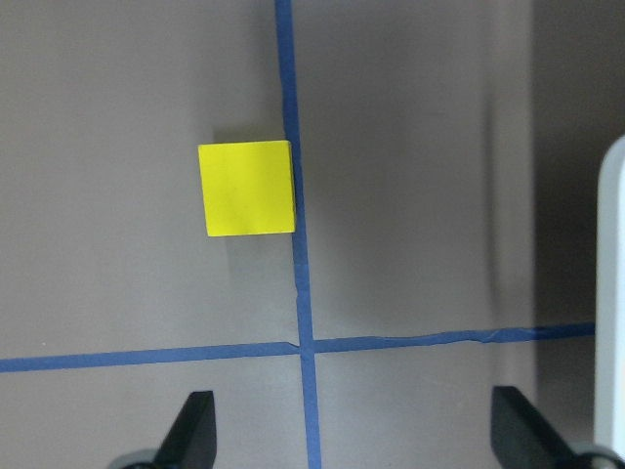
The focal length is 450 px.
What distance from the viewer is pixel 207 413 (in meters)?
0.136

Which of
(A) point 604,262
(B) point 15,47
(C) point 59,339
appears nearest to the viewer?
(A) point 604,262

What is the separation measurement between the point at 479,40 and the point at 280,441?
308mm

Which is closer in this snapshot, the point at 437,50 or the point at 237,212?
the point at 237,212

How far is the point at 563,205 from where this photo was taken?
0.311 m

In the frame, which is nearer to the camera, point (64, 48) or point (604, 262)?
point (604, 262)

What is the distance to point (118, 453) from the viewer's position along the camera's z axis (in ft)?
1.086

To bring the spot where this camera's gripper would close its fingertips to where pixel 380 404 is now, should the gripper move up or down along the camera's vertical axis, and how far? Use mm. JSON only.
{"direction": "down", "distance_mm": 65}

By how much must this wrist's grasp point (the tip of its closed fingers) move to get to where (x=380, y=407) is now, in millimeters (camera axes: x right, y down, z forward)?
(35, 68, 171)

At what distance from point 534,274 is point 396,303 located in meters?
0.099

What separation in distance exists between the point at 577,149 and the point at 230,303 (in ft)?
0.845

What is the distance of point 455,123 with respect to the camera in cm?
29.8

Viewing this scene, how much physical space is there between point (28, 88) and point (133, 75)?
6.6cm

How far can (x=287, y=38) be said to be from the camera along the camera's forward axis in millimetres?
285

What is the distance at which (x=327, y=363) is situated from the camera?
324 millimetres

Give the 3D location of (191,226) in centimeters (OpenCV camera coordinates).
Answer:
(-8.3, -0.7, 30.4)

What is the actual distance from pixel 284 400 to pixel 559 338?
0.204 metres

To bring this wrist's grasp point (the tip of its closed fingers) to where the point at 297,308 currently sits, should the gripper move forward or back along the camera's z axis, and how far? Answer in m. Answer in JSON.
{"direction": "forward", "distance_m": 0.156}

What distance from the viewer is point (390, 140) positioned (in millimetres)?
298

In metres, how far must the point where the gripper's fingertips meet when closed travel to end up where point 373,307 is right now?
0.160

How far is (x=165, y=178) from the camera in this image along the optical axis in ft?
0.975

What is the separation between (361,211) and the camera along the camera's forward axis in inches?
12.04

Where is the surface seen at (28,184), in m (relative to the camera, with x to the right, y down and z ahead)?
(-0.187, -0.034, 0.295)

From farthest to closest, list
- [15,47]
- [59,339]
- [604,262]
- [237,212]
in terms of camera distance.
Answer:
[59,339] → [15,47] → [237,212] → [604,262]

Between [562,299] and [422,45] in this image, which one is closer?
[422,45]

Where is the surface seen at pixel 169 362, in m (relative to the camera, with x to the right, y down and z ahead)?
(-0.103, 0.089, 0.320)

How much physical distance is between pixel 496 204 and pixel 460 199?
2.5cm
